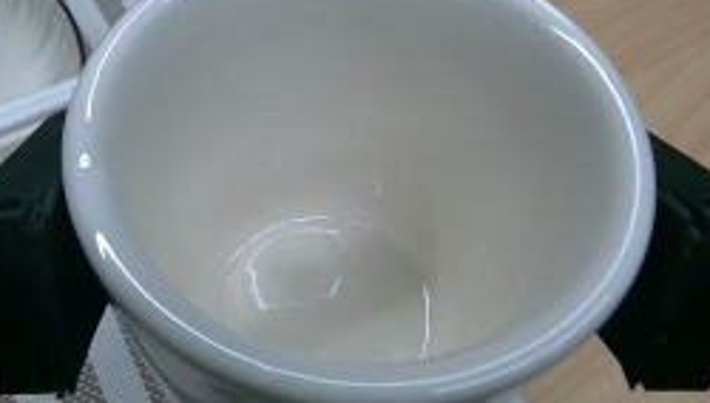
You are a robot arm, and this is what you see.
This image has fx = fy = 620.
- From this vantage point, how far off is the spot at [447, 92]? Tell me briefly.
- Close to 0.106 meters.
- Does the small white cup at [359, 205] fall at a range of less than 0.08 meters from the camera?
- no
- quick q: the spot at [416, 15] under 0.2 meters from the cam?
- yes
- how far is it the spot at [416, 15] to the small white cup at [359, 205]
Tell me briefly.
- 0.044 meters or so.
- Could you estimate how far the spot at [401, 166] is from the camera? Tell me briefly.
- I'd say 0.121 meters.
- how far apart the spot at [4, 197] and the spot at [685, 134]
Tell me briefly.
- Around 0.255 meters.
